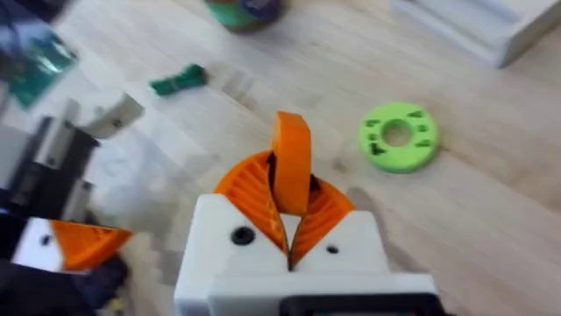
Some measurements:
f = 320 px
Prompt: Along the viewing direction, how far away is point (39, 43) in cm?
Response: 75.2

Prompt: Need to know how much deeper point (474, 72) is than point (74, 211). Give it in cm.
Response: 6.6

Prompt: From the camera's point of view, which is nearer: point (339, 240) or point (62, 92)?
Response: point (339, 240)

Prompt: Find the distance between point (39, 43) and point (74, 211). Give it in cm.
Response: 63.6

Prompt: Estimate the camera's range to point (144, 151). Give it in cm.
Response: 52.9

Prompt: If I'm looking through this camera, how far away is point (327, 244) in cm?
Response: 14.4

